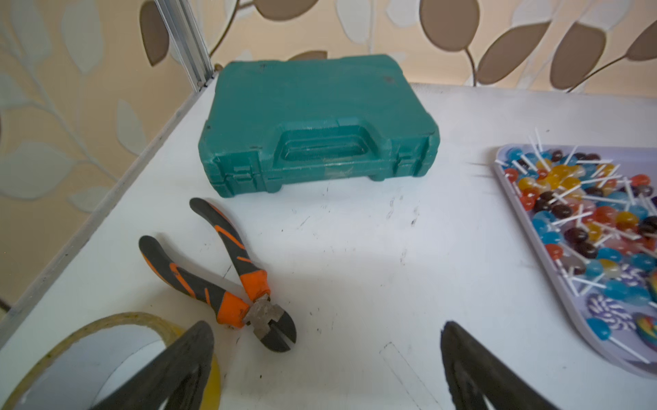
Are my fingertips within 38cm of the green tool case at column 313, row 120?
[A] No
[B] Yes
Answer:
B
